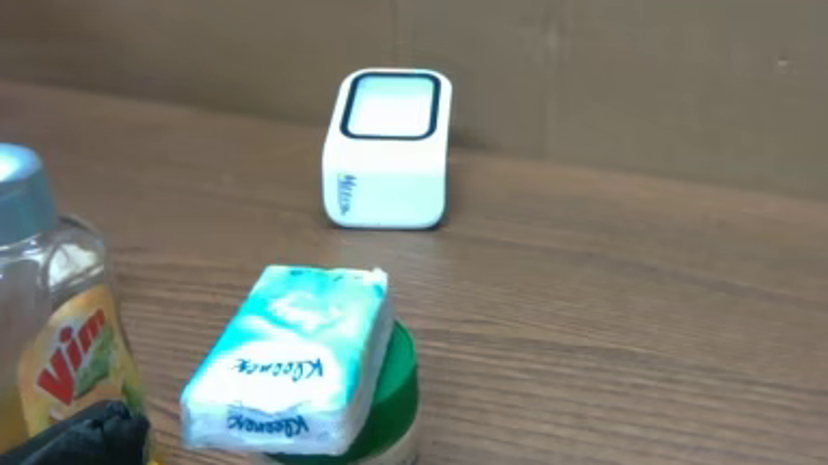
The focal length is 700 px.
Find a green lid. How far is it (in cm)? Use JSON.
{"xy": [396, 390], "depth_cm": 25.0}
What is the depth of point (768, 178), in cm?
60.8
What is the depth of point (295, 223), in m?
0.528
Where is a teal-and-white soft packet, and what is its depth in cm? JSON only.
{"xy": [282, 388], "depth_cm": 21.2}
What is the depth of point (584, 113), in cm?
63.5
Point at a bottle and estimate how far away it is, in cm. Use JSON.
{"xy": [31, 344], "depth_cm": 23.6}
